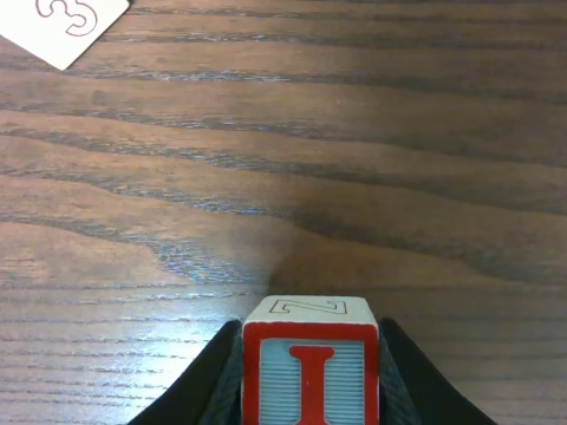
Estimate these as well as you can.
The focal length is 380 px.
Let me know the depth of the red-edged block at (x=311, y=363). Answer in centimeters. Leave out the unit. 8.0
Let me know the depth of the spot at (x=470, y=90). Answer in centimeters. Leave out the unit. 10.9
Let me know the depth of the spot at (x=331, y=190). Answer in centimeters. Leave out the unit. 11.3
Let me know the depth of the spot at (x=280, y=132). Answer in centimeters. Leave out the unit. 11.5
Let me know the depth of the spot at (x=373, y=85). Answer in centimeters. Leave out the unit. 11.3
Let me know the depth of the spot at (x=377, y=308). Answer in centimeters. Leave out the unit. 11.0
